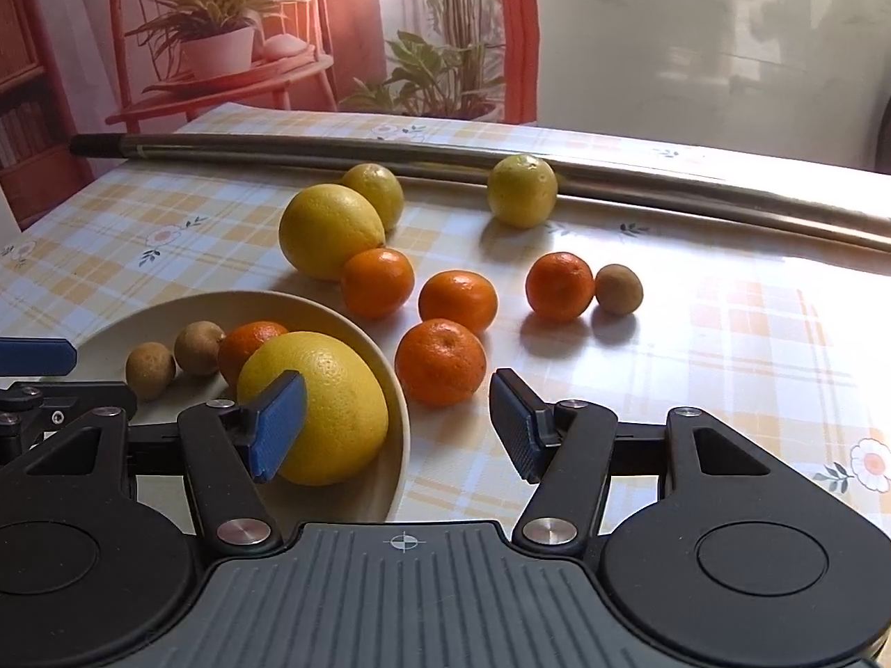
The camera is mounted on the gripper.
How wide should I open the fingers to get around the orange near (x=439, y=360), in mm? about 39 millimetres
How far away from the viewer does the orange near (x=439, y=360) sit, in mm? about 214 millimetres
